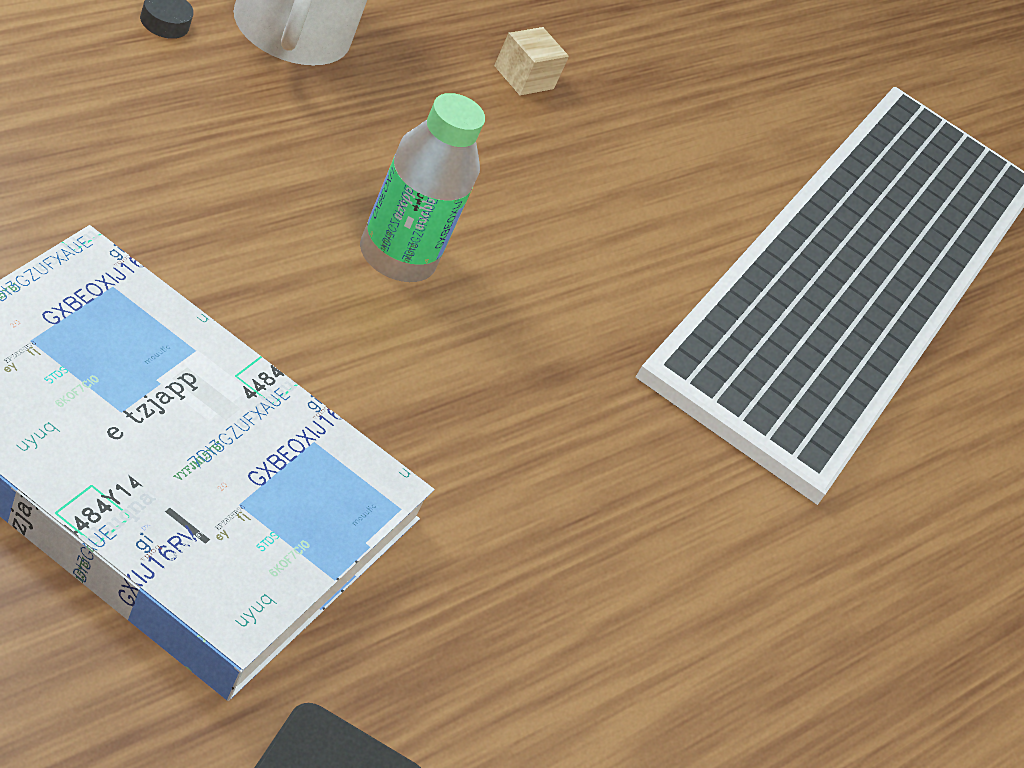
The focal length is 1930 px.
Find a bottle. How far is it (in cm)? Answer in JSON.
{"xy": [425, 191], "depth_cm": 108.3}
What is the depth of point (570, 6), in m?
1.393
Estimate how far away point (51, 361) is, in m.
0.962
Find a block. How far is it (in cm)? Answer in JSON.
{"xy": [531, 61], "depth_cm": 127.9}
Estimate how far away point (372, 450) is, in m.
0.998
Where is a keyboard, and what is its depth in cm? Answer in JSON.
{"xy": [840, 294], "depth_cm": 124.9}
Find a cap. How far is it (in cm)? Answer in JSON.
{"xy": [167, 17], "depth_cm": 120.1}
